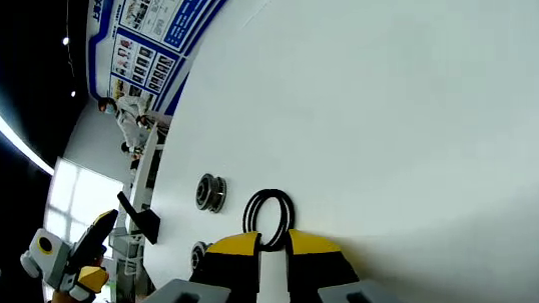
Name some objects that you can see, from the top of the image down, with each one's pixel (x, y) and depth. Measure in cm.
metal bearing: [210, 190]; 20.1 cm
black rubber ring: [287, 217]; 12.8 cm
metal bearing: [199, 249]; 17.4 cm

